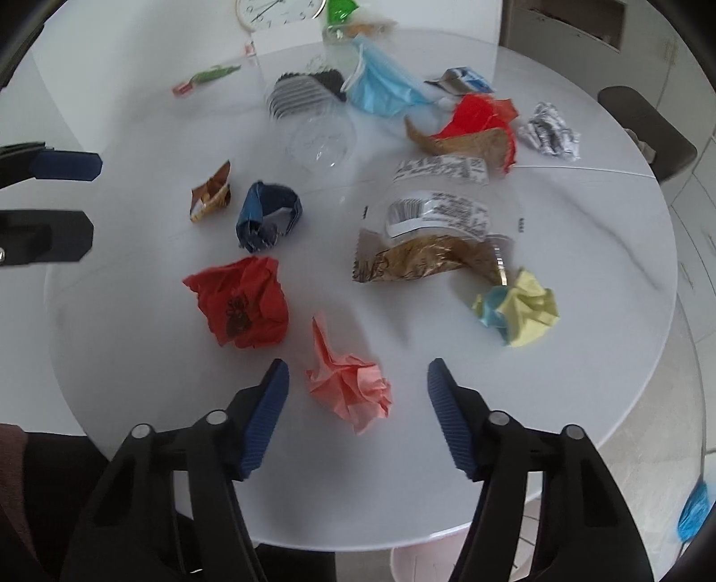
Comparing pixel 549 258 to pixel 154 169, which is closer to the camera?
pixel 549 258

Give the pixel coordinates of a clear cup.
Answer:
(321, 134)

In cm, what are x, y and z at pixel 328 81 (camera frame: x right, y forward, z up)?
(-4.0, 29.8, 29.6)

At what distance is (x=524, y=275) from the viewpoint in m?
0.14

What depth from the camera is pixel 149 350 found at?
163 millimetres

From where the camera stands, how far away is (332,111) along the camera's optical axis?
0.900ft

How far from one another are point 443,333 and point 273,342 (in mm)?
96

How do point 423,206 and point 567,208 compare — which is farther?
point 567,208

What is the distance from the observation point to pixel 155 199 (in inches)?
9.57

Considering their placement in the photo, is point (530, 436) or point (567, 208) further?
point (567, 208)

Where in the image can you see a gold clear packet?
(429,251)

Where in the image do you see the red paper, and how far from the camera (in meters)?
(242, 302), 0.122 meters

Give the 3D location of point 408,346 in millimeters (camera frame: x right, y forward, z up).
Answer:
(28, 150, -28)

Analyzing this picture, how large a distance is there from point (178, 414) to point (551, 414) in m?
0.23

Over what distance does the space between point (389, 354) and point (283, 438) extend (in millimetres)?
76

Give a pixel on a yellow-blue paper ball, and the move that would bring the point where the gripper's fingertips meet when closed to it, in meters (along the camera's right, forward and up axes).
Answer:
(522,310), offset (0.085, -0.003, 0.029)

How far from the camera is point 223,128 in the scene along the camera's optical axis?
0.965ft

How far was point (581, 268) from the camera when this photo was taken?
0.520 feet

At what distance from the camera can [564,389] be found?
0.13 m

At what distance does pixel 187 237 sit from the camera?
0.676 feet

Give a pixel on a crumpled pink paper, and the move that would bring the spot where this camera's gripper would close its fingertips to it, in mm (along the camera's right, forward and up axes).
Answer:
(351,386), offset (-4, -7, -5)

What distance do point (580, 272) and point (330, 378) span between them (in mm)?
191
